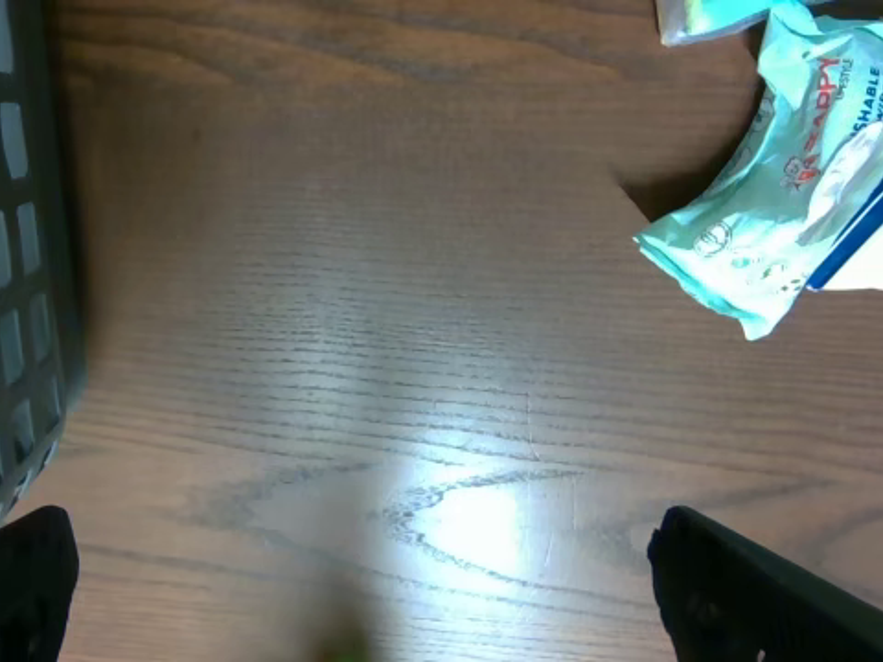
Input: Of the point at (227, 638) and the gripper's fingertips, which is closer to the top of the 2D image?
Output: the gripper's fingertips
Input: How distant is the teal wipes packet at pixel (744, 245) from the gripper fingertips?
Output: 0.198 m
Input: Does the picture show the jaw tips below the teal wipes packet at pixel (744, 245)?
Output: yes
